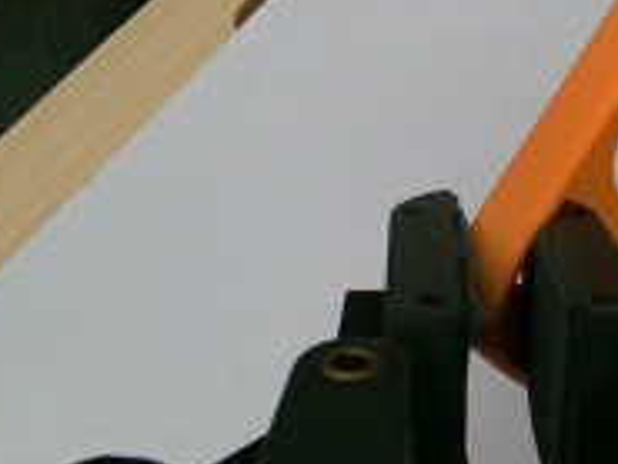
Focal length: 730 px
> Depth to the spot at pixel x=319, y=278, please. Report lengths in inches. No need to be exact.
13 inches
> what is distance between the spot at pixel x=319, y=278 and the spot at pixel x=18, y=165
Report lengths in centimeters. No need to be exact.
22 centimeters
